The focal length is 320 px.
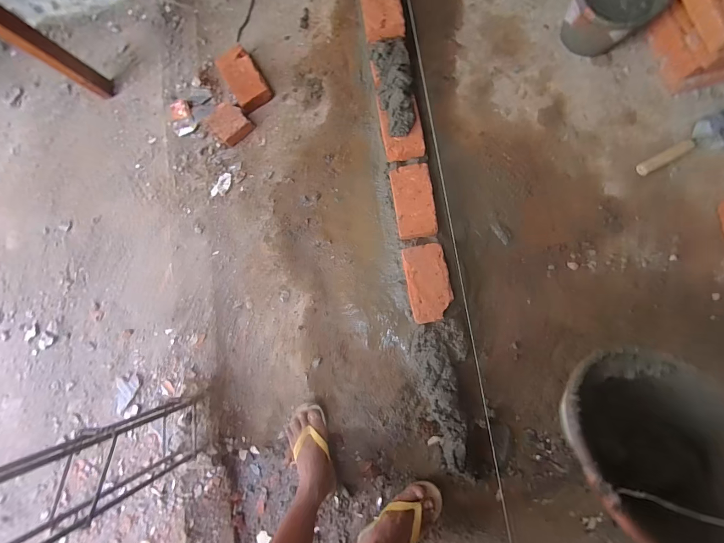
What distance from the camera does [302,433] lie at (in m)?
0.816

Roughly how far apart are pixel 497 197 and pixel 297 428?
81.6 centimetres

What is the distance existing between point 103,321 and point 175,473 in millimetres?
480

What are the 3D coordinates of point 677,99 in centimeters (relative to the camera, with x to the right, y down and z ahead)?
(82.3, -44.9, 83.7)

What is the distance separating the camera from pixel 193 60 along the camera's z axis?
1.044 metres

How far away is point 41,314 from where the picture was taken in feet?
3.154

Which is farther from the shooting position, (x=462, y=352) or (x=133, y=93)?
(x=133, y=93)

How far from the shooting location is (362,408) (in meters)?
0.847

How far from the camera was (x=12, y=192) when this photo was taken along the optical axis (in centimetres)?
103.1

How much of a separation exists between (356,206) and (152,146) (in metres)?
0.672

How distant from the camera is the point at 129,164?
1.002m

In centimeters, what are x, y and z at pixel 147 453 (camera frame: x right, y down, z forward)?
(-57.7, 49.0, 86.3)

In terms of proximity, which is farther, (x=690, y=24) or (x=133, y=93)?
(x=133, y=93)

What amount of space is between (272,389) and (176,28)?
1.200 m

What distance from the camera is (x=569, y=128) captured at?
88.0cm

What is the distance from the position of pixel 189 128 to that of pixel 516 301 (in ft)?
3.592

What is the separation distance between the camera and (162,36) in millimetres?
1058

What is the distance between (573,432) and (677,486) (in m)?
0.192

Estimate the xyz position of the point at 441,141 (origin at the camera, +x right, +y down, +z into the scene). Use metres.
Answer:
(0.232, -0.381, 0.935)

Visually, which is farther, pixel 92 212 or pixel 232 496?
pixel 92 212

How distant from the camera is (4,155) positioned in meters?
1.069
